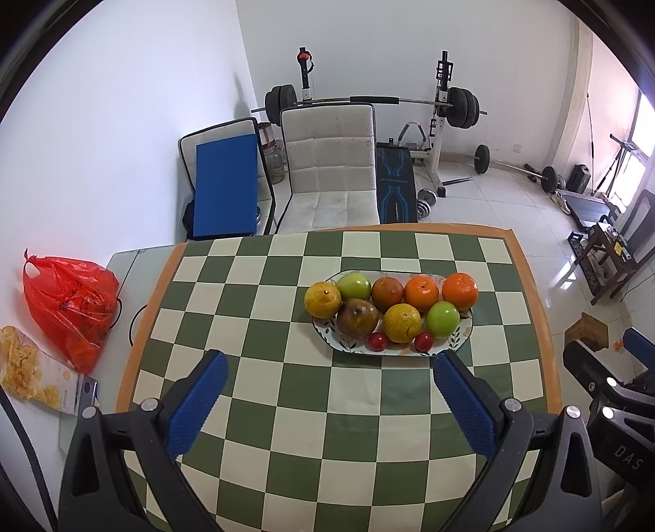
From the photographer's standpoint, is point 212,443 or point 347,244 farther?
point 347,244

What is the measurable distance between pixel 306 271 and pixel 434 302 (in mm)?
251

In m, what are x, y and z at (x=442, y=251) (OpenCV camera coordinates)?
(0.245, -0.057, 0.501)

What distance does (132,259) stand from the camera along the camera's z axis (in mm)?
593

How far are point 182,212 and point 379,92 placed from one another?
5.654ft

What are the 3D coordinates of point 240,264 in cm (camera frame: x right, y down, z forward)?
(-19.6, -2.8, 52.9)

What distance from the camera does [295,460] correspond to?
11.81 inches

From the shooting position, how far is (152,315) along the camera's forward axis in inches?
18.47

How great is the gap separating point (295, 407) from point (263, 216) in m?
0.917

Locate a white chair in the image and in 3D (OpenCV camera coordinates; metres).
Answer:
[331, 167], at (0.012, -0.496, 1.062)

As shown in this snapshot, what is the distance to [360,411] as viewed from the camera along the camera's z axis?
1.114ft

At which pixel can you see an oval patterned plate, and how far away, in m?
(348, 346), 0.385 m

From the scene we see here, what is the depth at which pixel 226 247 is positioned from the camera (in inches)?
22.21

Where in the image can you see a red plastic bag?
(69, 303)

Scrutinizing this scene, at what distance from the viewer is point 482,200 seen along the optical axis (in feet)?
5.557

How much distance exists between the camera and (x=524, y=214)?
1.585m

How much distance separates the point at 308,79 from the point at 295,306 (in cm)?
169.7

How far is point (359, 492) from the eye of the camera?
0.263 meters

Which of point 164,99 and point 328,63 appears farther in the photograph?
point 328,63

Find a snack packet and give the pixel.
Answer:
[32, 373]
